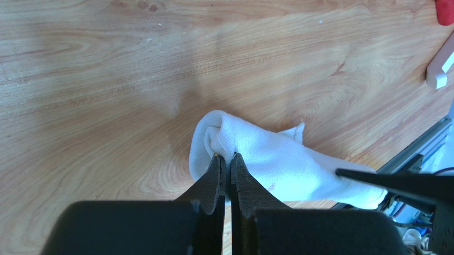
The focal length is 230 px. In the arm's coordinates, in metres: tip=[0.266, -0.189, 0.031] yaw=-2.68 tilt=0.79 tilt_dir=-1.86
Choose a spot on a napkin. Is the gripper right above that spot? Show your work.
Napkin: at (277, 162)
Spot straight below the gripper: (209, 146)
Offset right in the image ~ 0.039 m
Offset up in the image ~ -0.011 m
Image right, in the arm's axes = (cos(yaw), sin(yaw)) = (cos(-2.68), sin(-2.68)) = (-0.895, -0.445)
Image up, in the arm's axes = (-sin(yaw), cos(yaw)) = (0.445, -0.895)
Move = offset right * image right + offset up * image up = 0.039 * (-0.895, -0.445) + (-0.011) * (0.445, -0.895) = (-0.040, -0.008) m
New position = tip + move = (0.266, -0.189) + (-0.040, -0.008) = (0.226, -0.197) m
Distance to move = sqrt((-0.040)**2 + (-0.008)**2) = 0.041 m
Lined up (within 0.02 m)? 0.041 >= 0.02, so no
